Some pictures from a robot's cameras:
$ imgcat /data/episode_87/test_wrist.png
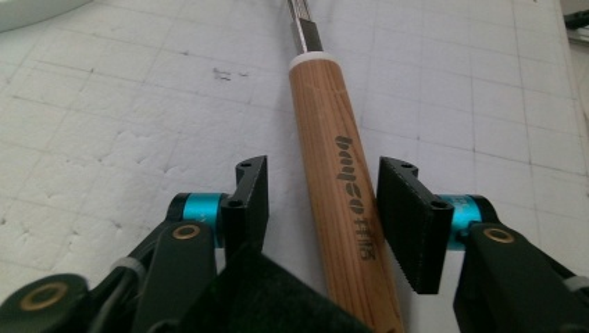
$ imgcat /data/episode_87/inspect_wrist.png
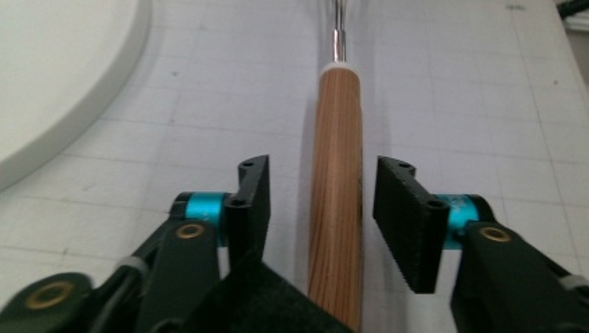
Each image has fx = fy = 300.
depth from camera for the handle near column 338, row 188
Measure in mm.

102 mm

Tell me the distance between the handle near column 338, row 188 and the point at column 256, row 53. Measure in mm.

89 mm

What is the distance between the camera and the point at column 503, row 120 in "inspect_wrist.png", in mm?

137 mm

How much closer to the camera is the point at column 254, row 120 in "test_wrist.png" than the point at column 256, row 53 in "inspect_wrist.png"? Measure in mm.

26 mm

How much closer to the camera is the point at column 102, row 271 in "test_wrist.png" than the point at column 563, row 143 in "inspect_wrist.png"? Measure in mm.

32 mm

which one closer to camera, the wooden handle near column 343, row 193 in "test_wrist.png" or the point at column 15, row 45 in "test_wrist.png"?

The wooden handle near column 343, row 193 in "test_wrist.png"

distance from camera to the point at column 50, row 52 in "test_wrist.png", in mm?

134 mm

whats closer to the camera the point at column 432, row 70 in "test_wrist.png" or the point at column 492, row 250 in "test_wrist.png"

The point at column 492, row 250 in "test_wrist.png"

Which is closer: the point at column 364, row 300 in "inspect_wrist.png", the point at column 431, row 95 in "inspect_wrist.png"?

The point at column 364, row 300 in "inspect_wrist.png"

